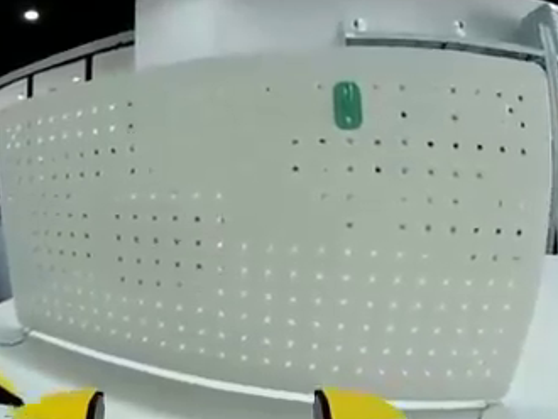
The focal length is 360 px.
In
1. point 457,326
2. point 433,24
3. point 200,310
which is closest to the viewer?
point 457,326

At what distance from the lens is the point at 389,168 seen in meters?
0.321

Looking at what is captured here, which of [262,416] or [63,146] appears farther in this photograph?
[63,146]

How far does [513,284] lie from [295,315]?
237 millimetres

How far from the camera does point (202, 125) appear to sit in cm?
34.9

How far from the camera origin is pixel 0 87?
12.276ft

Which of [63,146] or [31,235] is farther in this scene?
[31,235]

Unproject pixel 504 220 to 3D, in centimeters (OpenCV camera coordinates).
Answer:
(22.6, 0.7, 30.3)

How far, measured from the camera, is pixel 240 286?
0.364 m

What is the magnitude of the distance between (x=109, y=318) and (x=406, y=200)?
0.378 m

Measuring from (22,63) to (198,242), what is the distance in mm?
4990

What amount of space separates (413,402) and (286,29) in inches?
110.80

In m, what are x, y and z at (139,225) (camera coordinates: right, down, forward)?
(-0.155, 0.018, 0.379)

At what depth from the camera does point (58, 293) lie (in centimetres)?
42.2

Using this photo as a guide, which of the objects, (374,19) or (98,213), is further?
(374,19)

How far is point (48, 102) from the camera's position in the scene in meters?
0.384

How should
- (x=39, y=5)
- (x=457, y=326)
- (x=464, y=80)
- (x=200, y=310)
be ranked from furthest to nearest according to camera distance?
(x=39, y=5)
(x=200, y=310)
(x=457, y=326)
(x=464, y=80)

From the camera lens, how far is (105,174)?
0.380m

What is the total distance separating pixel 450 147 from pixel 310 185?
14.1 cm

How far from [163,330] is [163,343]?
0.020 meters

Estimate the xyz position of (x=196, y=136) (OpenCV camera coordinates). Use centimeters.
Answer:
(-8.1, -7.5, 35.1)

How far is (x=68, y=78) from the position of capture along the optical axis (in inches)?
139.83

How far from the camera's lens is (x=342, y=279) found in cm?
34.3
